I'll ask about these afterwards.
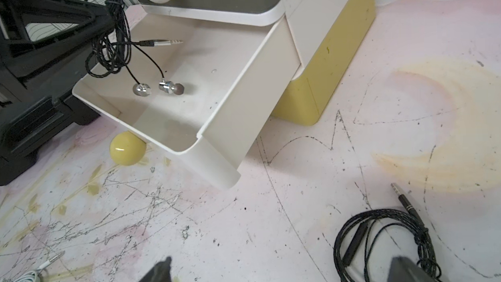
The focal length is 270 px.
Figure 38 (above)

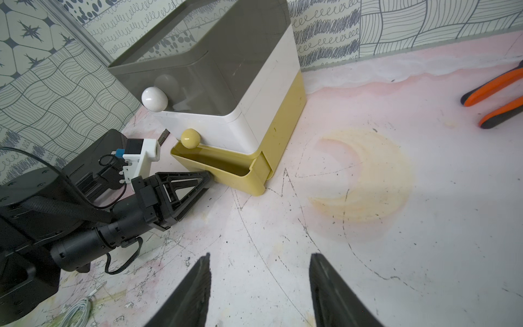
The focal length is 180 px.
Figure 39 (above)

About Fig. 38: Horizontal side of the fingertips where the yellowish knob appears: left
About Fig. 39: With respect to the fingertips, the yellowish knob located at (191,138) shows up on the left side of the frame.
